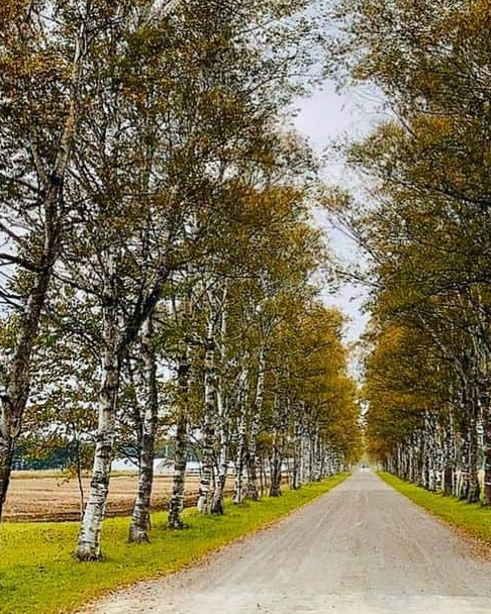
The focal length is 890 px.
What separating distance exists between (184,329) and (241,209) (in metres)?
4.34

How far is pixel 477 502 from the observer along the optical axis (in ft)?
144

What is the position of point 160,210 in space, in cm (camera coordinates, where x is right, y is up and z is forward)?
(-212, 244, 2241)

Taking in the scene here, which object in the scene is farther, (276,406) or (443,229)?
(276,406)

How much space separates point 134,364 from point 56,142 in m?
10.6

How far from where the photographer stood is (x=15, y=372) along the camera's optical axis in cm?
1761

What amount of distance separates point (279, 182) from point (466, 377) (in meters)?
14.4

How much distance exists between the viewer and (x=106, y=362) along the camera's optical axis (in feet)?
73.0

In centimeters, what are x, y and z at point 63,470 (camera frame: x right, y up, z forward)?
(-535, -469, 2826)

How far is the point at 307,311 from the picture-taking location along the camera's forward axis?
53715 millimetres

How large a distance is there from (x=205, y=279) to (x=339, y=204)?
6990 mm

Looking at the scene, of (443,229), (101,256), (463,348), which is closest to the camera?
(101,256)

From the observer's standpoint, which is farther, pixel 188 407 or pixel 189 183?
pixel 188 407

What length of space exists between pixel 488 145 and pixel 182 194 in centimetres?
798

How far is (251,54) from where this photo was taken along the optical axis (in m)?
23.1

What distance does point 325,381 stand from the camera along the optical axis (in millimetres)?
65445

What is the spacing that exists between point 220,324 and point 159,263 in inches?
514

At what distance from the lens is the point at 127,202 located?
2054cm

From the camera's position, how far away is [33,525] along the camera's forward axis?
36841 millimetres

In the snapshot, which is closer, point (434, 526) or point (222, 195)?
point (222, 195)

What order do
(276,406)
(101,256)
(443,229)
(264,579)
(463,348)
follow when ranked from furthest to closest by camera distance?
(276,406), (463,348), (443,229), (101,256), (264,579)

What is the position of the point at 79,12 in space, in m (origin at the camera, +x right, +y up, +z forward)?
(-3.70, 6.51, 19.35)

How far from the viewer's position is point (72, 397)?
2570 cm
